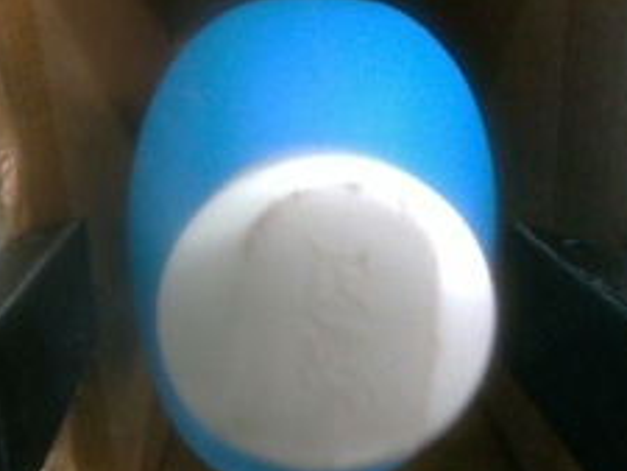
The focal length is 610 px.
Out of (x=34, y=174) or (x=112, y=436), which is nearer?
(x=34, y=174)

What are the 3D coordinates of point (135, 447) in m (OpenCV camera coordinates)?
(-0.035, 0.042, 0.115)

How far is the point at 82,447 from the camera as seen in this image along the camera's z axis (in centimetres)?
8.7

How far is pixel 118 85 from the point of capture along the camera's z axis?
0.14 meters

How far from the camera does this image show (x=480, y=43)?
14.8 centimetres

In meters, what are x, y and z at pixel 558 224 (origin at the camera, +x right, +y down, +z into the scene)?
(0.036, -0.002, 0.096)

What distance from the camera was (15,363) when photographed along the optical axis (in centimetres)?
6.6

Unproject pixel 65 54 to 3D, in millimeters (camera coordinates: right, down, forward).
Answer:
(-48, -35, 111)

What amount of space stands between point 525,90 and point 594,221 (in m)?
0.05

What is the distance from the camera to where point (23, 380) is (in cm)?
6.8

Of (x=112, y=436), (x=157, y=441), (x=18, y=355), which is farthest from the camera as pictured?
(x=157, y=441)

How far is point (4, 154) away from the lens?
85 mm

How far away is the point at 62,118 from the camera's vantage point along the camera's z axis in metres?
0.11

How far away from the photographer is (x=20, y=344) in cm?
6.7

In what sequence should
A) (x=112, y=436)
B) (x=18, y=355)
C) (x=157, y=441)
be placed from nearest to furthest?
1. (x=18, y=355)
2. (x=112, y=436)
3. (x=157, y=441)

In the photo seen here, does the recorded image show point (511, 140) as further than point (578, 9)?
Yes

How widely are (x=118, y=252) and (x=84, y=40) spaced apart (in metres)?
0.05

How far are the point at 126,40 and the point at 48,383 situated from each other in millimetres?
110

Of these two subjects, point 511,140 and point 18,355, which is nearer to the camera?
point 18,355

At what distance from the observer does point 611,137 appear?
0.10 m

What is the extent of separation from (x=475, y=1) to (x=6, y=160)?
4.57 inches
